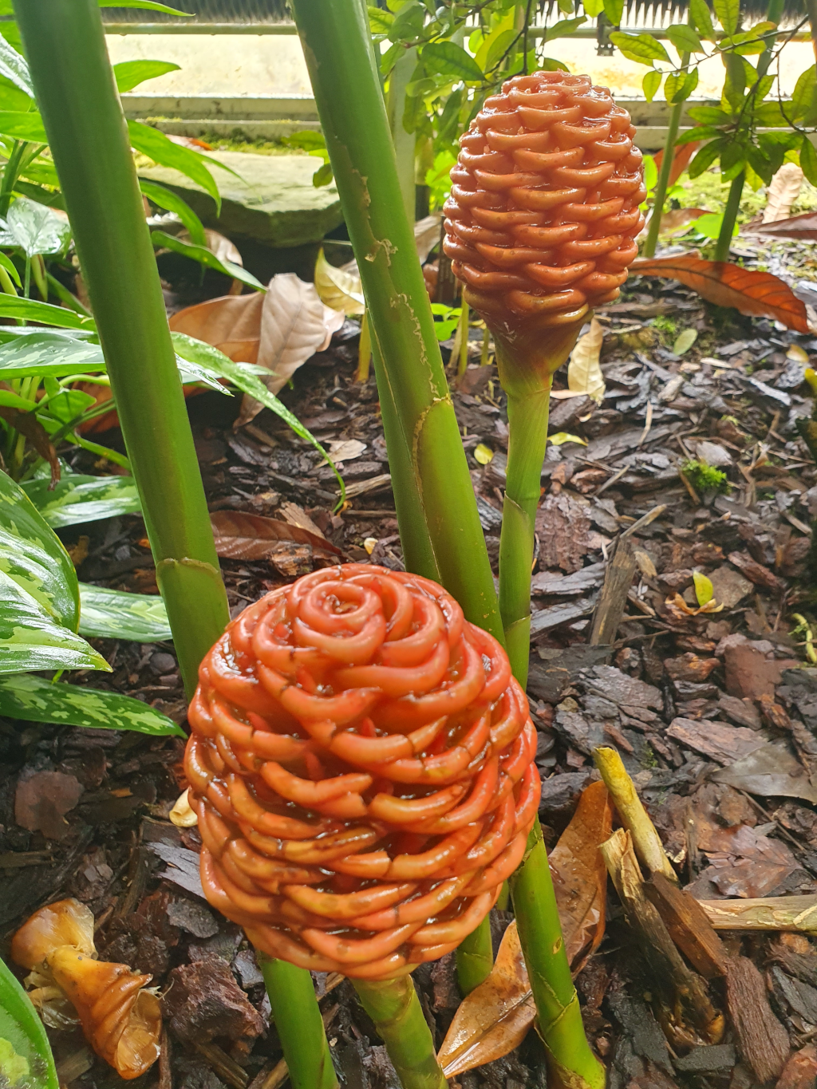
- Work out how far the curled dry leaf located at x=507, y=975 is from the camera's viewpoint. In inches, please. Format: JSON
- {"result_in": 12.3}
